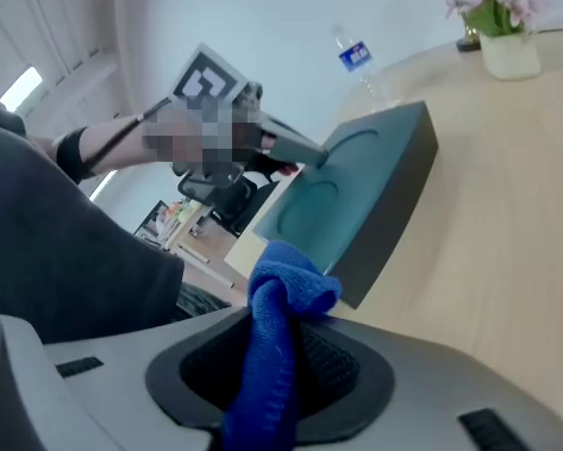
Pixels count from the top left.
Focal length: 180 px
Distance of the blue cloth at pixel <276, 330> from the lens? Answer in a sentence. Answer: The blue cloth at pixel <276, 330> sits about 84 millimetres away.
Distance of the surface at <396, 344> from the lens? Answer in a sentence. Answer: The surface at <396, 344> sits about 59 millimetres away.
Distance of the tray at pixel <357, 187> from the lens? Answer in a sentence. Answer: The tray at pixel <357, 187> sits about 153 millimetres away.
